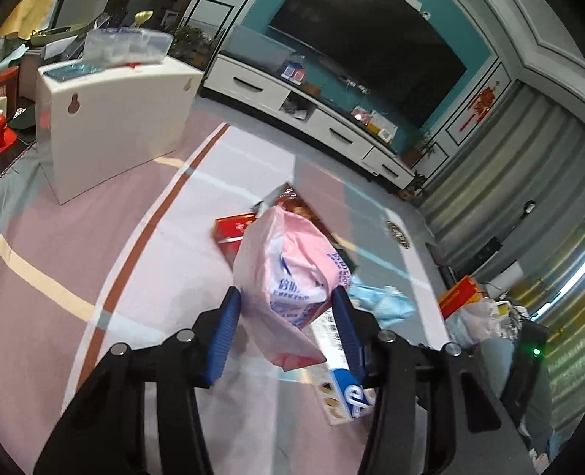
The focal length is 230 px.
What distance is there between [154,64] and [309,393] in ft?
1.185

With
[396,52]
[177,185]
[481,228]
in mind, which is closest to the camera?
[177,185]

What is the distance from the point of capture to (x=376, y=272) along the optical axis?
14.15 inches

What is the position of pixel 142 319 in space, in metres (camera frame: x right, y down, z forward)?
(-0.113, 0.063, 0.143)

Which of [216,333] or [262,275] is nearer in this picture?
[216,333]

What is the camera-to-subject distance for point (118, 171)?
0.652ft

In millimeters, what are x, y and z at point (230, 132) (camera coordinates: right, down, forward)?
(-113, -191, 385)

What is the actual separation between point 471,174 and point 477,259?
1.090 meters

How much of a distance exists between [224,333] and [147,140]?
240mm

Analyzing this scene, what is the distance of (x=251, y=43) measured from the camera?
123.0 cm

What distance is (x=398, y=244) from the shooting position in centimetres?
47.9

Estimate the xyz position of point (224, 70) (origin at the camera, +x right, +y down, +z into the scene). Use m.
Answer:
(-0.478, -1.188, 1.297)

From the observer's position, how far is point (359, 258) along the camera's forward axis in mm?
357

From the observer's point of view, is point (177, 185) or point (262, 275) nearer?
point (262, 275)

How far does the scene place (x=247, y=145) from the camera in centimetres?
39.0

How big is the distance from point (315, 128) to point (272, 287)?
1.832 m

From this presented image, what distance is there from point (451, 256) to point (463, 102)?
167.0 cm

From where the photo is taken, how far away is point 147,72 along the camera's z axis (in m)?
0.144

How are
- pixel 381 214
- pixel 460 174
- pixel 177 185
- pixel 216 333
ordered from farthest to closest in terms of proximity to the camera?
pixel 460 174 > pixel 381 214 > pixel 177 185 > pixel 216 333

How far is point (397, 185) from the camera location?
2.180m

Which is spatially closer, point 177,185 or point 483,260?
point 177,185

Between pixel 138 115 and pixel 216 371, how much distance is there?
0.234 meters

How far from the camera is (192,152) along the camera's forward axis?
0.967ft
